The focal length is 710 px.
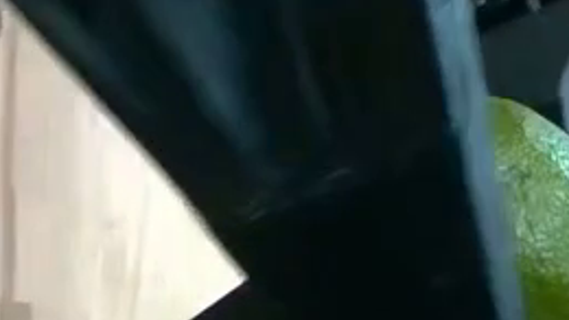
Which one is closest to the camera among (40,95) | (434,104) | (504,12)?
(434,104)

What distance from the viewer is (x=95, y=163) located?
0.323m

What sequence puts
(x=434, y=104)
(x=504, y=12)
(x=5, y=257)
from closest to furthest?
1. (x=434, y=104)
2. (x=504, y=12)
3. (x=5, y=257)

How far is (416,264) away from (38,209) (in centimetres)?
25.1

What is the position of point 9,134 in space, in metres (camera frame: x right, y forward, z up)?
(-0.103, 0.304, 0.010)

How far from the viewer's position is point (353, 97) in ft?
0.218

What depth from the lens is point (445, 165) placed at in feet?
0.205

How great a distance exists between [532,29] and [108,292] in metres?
0.208

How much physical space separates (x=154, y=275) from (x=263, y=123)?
25.2 cm

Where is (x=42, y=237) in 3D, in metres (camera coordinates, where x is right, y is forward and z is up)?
(-0.087, 0.289, -0.029)

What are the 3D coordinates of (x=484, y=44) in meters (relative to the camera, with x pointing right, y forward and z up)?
(0.041, 0.143, 0.024)

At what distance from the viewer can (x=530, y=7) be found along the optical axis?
0.487 ft

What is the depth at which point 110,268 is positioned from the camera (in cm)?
30.0

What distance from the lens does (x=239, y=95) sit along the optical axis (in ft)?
0.233

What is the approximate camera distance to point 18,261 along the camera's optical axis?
0.910 feet

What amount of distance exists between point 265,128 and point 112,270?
9.57 inches

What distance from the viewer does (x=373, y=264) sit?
2.64 inches

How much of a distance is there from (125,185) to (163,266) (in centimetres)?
3.9

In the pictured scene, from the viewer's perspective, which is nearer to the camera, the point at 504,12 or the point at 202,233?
the point at 504,12

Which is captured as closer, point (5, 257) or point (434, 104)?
point (434, 104)

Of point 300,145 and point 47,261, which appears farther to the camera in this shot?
point 47,261

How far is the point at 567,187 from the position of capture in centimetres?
8.1
